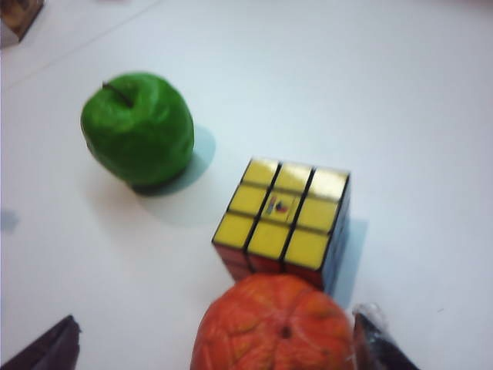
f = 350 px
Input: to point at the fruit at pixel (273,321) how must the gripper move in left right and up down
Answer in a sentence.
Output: Aligning the claw with the fruit at pixel (273,321) in the gripper's frame takes 17 mm right and 34 mm down.
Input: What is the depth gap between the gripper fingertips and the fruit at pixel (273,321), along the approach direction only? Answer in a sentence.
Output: Along where the gripper points, the separation between its tips and the fruit at pixel (273,321) is 26 mm.
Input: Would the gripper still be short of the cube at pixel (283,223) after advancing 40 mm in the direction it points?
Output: Yep
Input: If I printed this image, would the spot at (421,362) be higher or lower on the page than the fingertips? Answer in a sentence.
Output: The spot at (421,362) is lower in the image.
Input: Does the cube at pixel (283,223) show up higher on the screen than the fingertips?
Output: Yep.
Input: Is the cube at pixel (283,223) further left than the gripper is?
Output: Nope
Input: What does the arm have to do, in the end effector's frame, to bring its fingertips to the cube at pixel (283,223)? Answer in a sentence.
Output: In the gripper's own frame, the offset from the fingertips to the cube at pixel (283,223) is 23 mm right, 26 mm down and 75 mm forward.
